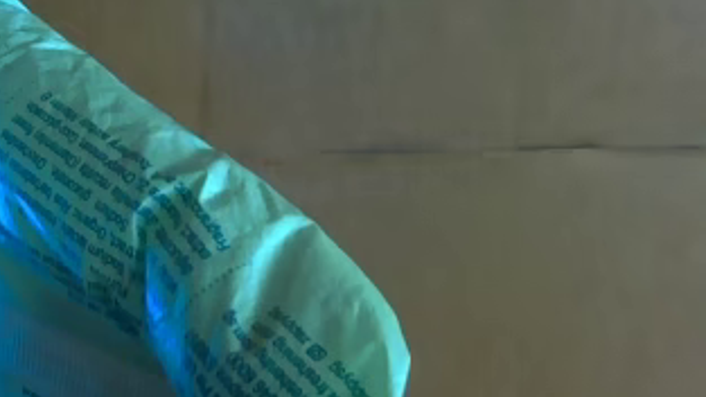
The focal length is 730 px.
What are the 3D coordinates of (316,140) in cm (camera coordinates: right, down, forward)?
(-1.3, -2.0, 24.7)

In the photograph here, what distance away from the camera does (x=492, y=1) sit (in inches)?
8.92

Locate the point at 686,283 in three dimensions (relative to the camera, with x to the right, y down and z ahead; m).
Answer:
(0.112, 0.028, 0.266)

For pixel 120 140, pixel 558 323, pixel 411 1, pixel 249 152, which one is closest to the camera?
pixel 120 140

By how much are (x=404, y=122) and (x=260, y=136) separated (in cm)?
4.8

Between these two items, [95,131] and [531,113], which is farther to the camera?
[531,113]

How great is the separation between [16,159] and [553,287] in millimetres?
214

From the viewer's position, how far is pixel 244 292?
8.0 cm

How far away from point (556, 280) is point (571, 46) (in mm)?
83

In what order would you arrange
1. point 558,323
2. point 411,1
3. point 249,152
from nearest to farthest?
point 411,1, point 249,152, point 558,323

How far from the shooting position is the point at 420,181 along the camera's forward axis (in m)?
0.25

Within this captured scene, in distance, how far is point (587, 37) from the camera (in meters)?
0.23

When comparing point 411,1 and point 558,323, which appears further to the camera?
point 558,323

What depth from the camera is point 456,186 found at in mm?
253

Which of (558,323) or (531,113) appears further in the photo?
(558,323)

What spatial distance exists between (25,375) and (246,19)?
15.4 centimetres

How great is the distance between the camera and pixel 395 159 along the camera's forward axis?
0.818ft

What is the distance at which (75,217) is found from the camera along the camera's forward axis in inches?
3.49

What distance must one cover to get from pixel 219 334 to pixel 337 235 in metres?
0.18

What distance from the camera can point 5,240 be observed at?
94 mm

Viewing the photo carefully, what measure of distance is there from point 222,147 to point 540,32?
10.8 centimetres

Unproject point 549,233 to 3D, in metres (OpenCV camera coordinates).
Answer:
(0.066, 0.012, 0.260)

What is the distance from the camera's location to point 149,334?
0.281ft
